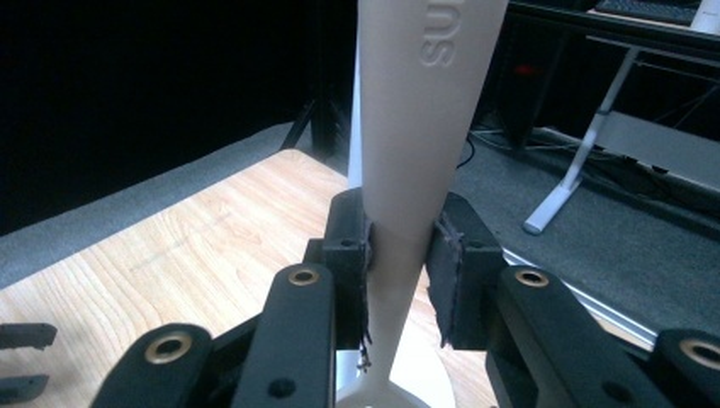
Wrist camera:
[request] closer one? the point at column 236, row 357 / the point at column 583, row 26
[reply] the point at column 236, row 357
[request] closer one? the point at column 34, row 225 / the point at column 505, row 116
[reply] the point at column 34, row 225
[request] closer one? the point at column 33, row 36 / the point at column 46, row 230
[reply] the point at column 33, row 36
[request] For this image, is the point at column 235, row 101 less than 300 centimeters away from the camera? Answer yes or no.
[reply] yes
